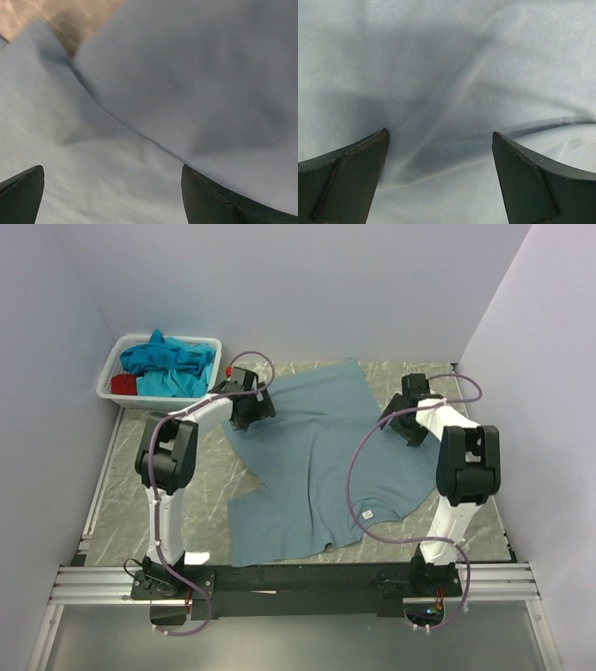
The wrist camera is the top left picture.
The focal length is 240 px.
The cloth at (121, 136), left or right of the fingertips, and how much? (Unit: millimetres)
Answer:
Right 6 millimetres.
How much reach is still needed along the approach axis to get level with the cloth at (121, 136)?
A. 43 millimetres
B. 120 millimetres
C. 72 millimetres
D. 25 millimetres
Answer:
D
